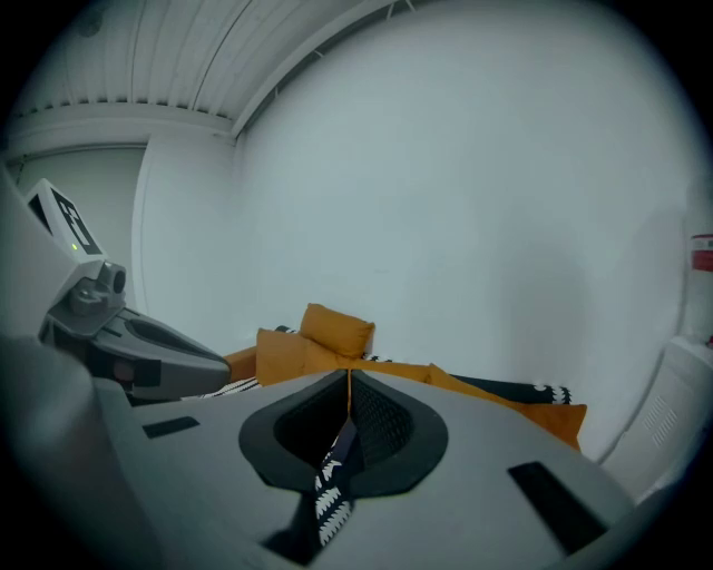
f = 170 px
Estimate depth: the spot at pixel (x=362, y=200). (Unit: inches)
25.2 in

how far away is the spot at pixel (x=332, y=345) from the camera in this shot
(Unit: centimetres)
65.8 cm

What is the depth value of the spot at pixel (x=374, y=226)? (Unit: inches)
24.5 in

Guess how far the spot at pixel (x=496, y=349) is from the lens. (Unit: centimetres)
41.9 cm

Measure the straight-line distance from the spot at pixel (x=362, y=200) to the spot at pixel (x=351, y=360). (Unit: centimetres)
62.5 cm

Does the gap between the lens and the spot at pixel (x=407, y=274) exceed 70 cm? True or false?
false

